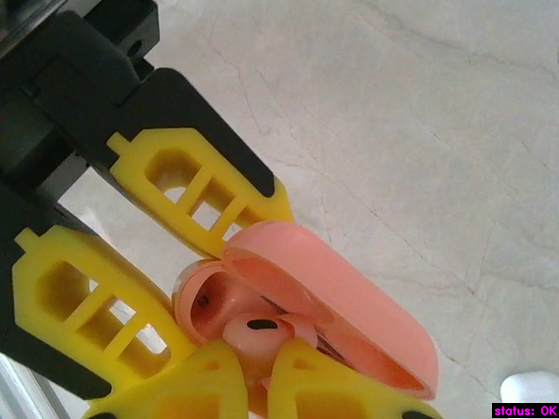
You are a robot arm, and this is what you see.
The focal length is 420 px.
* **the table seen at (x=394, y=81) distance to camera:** 35.0 cm
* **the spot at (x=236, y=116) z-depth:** 34.9 cm
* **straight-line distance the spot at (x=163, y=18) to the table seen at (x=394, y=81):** 20.5 cm
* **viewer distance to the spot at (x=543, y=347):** 33.1 cm
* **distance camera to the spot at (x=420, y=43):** 35.2 cm
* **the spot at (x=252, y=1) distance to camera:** 35.8 cm
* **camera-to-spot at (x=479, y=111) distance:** 34.7 cm
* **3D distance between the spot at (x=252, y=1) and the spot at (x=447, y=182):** 22.3 cm
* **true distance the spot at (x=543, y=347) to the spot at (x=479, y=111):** 19.0 cm
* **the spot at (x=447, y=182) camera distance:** 34.2 cm
